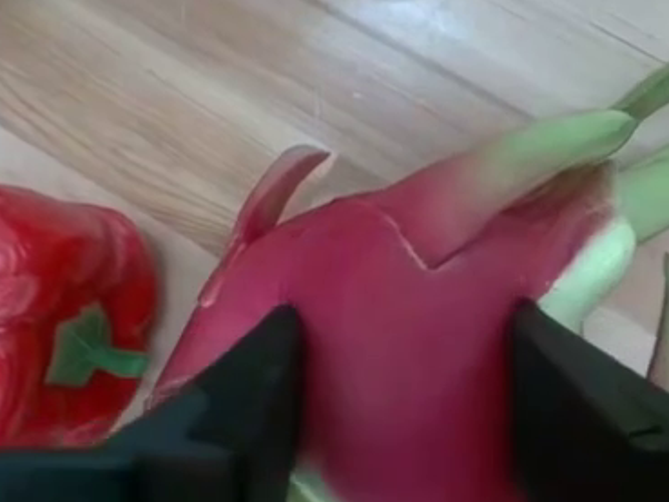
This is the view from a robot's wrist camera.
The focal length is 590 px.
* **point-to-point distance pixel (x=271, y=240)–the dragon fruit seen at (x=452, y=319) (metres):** 0.037
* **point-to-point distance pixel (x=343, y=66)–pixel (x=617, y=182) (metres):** 0.079
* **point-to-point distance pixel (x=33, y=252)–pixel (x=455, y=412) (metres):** 0.090
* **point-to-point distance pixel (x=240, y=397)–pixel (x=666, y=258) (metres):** 0.138
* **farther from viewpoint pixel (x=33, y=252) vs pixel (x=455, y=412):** pixel (x=33, y=252)
